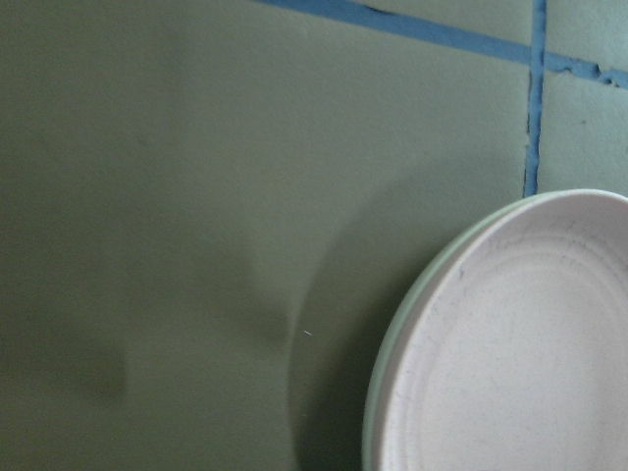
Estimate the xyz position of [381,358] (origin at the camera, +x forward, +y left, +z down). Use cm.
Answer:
(19.5, -2.8, 5.1)

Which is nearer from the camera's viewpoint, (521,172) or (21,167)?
(21,167)

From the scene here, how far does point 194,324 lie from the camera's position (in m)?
0.188

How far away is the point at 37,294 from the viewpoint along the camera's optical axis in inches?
6.58

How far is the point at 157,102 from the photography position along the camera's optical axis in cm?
18.0

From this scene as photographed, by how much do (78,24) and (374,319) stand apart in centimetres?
17.3

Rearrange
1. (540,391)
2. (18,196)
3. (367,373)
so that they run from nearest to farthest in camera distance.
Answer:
(18,196), (367,373), (540,391)

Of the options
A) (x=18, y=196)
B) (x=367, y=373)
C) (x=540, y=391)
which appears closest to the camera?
(x=18, y=196)

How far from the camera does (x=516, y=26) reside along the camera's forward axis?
0.243 m

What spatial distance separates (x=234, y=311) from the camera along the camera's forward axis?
194 mm

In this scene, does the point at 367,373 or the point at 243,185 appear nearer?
the point at 243,185

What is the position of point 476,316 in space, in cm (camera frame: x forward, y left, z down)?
(22.3, -7.9, 3.8)

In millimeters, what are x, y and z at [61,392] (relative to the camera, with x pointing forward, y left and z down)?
(171, 95, 58)

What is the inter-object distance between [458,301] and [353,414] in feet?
0.239

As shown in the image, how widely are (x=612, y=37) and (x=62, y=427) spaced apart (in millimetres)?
347

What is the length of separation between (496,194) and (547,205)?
35 millimetres

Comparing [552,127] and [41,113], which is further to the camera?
[552,127]

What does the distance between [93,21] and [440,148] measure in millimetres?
161

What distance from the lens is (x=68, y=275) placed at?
6.72 inches

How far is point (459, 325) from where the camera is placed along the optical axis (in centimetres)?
21.9

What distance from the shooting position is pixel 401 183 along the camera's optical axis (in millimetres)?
221

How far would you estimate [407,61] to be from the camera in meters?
0.220

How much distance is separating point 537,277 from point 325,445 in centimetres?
13.6
